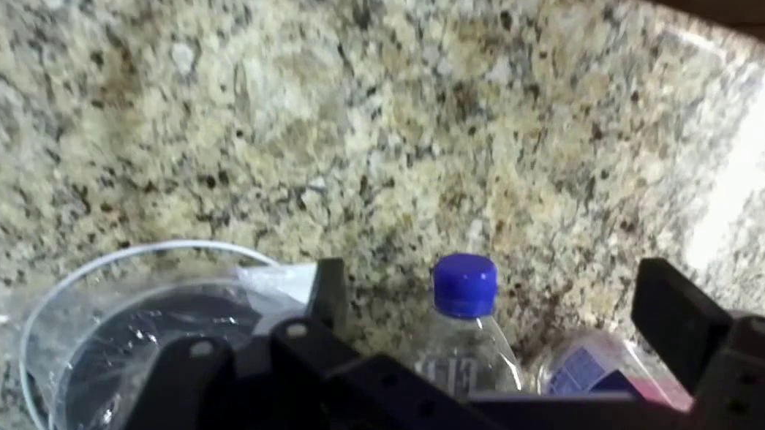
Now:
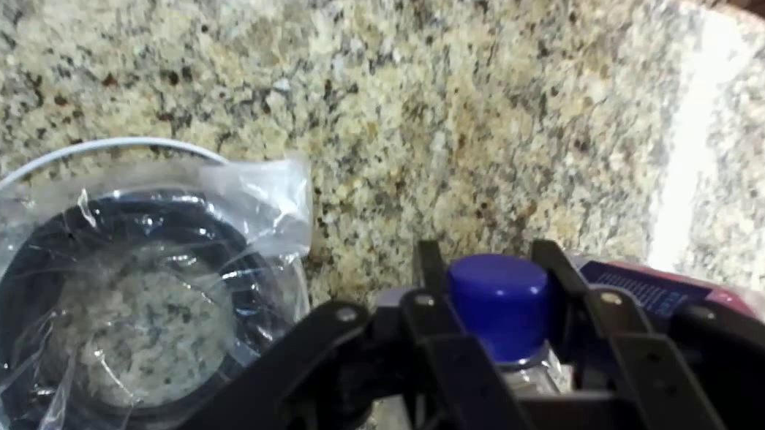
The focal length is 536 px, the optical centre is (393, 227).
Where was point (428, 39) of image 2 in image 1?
[470, 130]
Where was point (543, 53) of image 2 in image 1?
[597, 135]
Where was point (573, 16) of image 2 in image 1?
[635, 95]
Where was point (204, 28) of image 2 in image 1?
[239, 133]
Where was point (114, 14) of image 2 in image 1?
[150, 125]
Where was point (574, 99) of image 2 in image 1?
[626, 180]
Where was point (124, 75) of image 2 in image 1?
[163, 182]
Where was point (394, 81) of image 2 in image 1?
[432, 173]
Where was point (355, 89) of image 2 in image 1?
[391, 183]
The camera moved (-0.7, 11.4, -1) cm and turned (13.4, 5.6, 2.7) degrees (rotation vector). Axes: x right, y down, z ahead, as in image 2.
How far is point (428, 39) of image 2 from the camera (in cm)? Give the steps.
Same point in image 1: (470, 130)
Lens distortion: small
Without the rotation = (470, 130) rotated by (-13.4, -5.6, -2.7) degrees = (415, 255)
Disparity in y = 255 − 39 = 216 px
Pixels from centre = 255 − 227 = 28 px
Depth = (focal length × move down − pixels from centre × move ahead) / disparity = (536 × 11.4 − 28 × (-1)) / 216 = (6110.4 − (-28)) / 216 = 6138.4 / 216 = 28.4 cm
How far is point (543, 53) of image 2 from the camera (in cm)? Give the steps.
Same point in image 1: (597, 135)
Lens distortion: small
Without the rotation = (597, 135) rotated by (-13.4, -5.6, -2.7) degrees = (535, 254)
Disparity in y = 254 − 53 = 201 px
Pixels from centre = 254 − 227 = 27 px
Depth = (focal length × move down − pixels from centre × move ahead) / disparity = (536 × 11.4 − 27 × (-1)) / 201 = (6110.4 − (-27)) / 201 = 6137.4 / 201 = 30.5 cm
